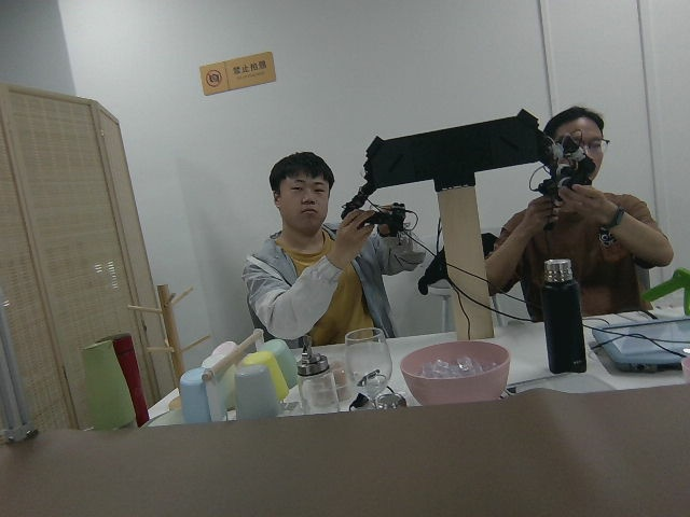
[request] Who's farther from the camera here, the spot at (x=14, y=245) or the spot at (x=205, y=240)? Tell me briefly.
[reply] The spot at (x=205, y=240) is deeper.
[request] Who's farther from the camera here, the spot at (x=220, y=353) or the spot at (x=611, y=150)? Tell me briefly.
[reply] The spot at (x=611, y=150) is deeper.
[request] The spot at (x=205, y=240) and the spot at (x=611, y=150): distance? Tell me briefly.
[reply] approx 7 feet
